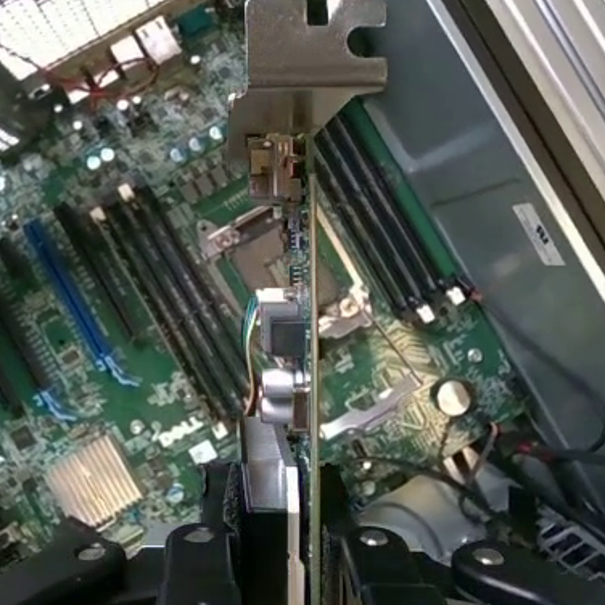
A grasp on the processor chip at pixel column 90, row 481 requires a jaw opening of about 0.045m.
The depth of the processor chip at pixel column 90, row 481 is 0.365m.
